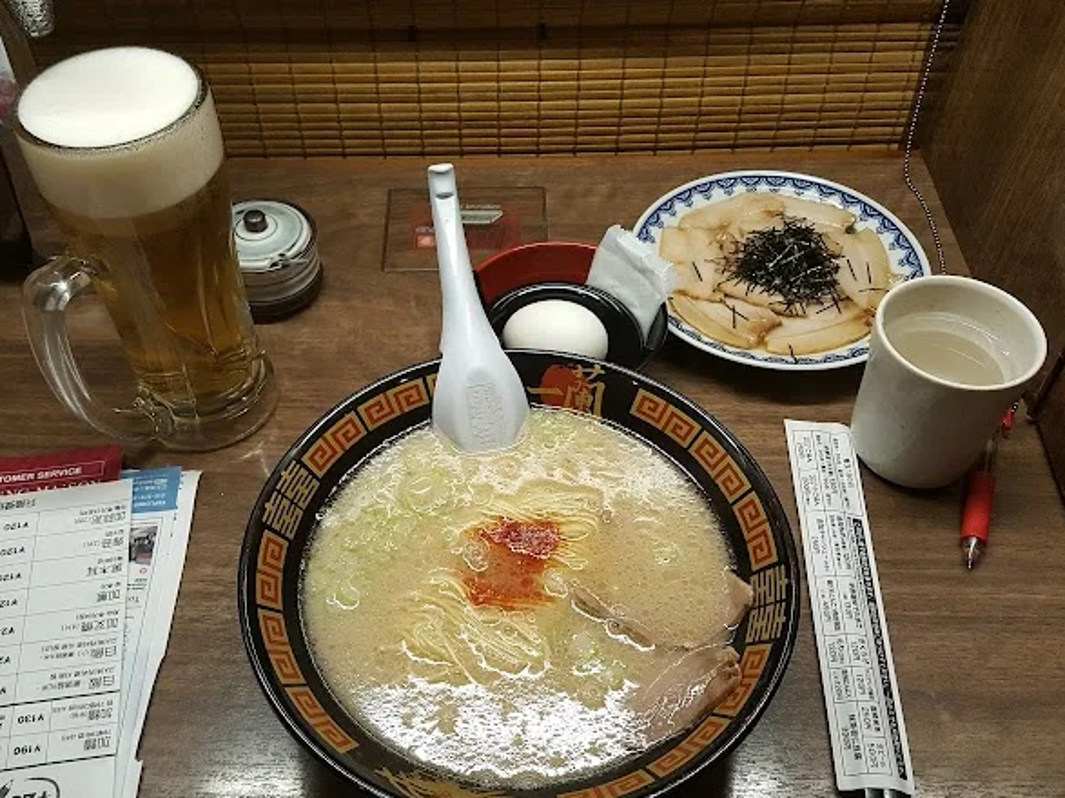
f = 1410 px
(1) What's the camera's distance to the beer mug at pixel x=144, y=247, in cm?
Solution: The depth is 55.4cm.
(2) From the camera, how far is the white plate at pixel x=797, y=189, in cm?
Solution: It's 72.5cm away.
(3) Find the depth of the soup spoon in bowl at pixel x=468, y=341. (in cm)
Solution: Roughly 57.7cm.
